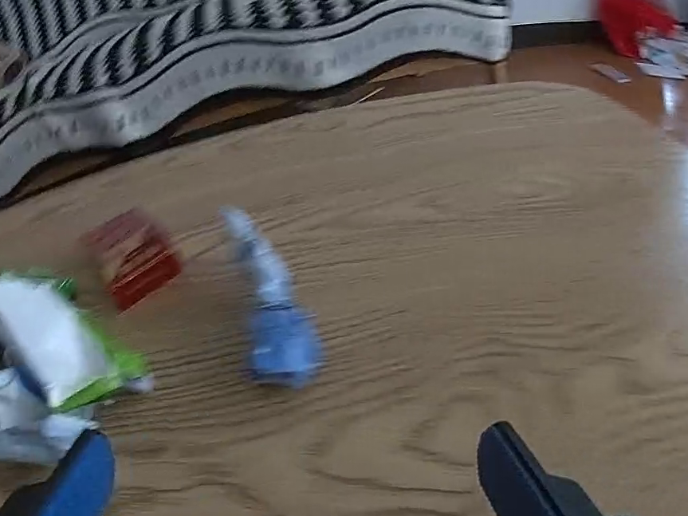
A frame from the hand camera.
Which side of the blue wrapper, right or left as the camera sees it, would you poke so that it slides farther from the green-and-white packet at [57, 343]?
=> Left
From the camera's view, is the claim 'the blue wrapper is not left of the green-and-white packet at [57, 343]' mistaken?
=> No
